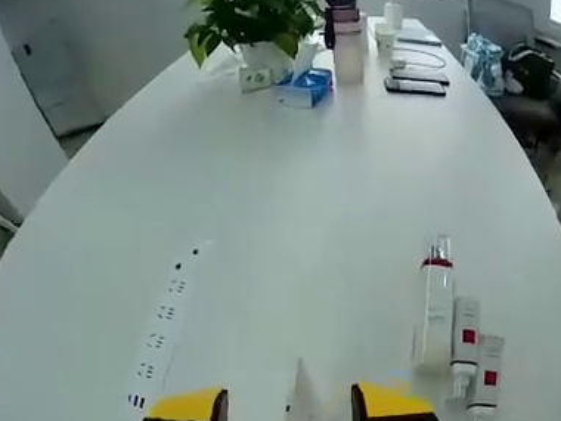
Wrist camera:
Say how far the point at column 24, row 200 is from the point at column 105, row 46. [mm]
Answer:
1428 mm
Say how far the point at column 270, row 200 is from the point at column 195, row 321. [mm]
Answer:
219 mm
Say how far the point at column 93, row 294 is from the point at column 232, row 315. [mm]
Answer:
246 mm
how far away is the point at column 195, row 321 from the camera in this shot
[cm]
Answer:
36 cm
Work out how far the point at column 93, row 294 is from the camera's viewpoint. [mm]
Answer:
420 mm
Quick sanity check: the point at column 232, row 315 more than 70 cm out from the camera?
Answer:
no
